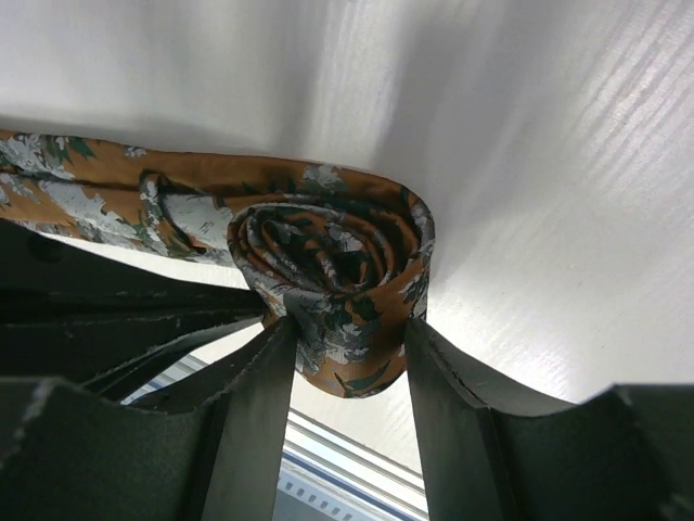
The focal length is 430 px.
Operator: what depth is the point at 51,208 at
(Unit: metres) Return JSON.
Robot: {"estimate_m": 0.238}
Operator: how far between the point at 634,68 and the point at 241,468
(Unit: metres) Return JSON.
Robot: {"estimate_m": 0.145}
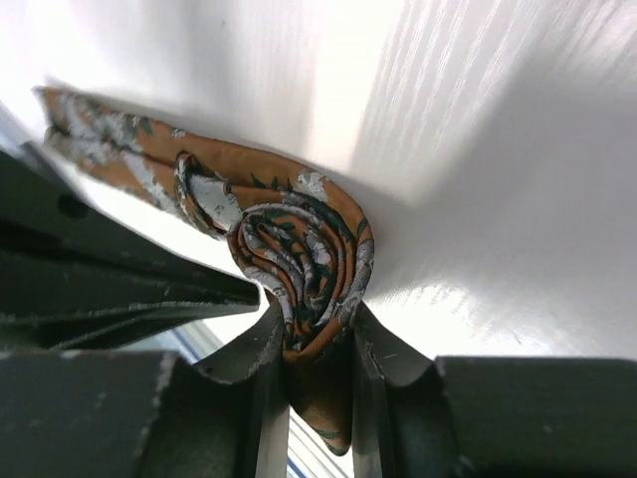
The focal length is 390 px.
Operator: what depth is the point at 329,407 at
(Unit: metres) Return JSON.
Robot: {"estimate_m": 0.122}
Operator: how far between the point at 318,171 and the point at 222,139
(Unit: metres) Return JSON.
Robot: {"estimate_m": 0.065}
